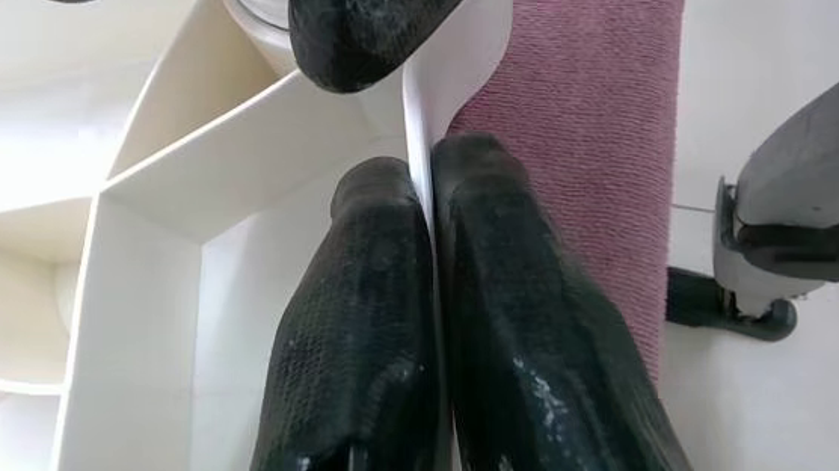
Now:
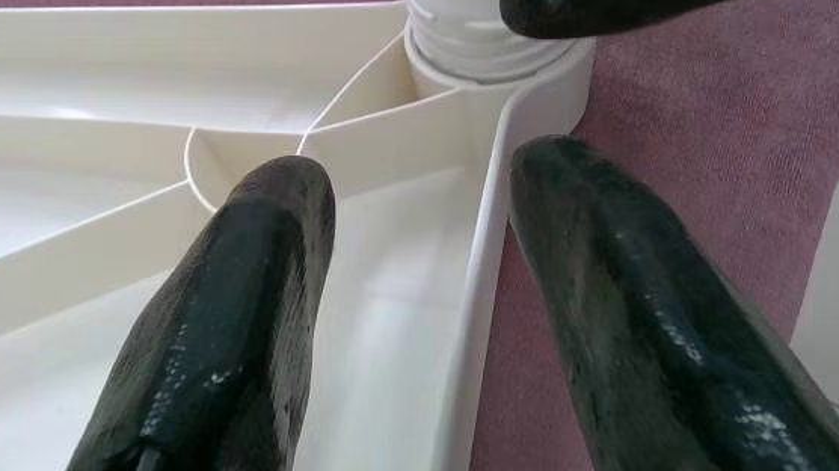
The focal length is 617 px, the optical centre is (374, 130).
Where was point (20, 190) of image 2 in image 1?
out of view
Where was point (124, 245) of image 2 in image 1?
out of view
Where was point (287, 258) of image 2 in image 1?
on the gripper
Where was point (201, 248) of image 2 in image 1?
on the gripper
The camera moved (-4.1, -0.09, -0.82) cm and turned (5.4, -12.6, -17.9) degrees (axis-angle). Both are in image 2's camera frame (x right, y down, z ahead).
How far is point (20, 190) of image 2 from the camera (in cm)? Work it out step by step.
In image 1: out of view, so can't triangulate
Depth by eye ~ 24.6 cm
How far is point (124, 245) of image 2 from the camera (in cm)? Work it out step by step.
In image 1: out of view, so can't triangulate
Depth by eye ~ 18.5 cm
